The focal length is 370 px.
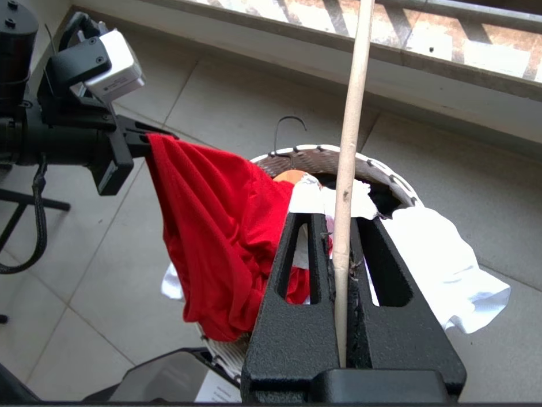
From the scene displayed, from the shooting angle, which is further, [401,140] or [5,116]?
[401,140]

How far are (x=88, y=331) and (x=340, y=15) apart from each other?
40.23 inches

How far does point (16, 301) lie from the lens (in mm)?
1233

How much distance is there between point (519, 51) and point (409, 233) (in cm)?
29.7

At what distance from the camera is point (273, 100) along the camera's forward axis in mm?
968

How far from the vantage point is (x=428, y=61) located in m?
0.54

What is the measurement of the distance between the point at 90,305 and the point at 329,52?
932mm

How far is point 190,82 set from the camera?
3.659ft

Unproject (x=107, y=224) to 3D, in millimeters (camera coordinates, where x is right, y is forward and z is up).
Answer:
(-476, 1134, -62)

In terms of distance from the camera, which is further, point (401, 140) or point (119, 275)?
point (119, 275)

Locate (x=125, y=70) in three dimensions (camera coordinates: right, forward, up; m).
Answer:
(-0.115, 0.305, 0.106)

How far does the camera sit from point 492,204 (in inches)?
27.10

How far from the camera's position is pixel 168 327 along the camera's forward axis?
96.2cm

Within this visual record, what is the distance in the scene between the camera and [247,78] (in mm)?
1020

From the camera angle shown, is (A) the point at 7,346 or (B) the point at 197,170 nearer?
(B) the point at 197,170

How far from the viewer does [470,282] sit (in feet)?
1.19

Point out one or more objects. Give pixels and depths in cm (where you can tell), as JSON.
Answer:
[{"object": "basket", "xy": [330, 153], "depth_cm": 51.0}, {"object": "garment", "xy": [209, 226], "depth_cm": 37.1}, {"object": "hanger", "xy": [276, 139]}]

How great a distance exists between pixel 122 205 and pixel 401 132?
2.644 feet
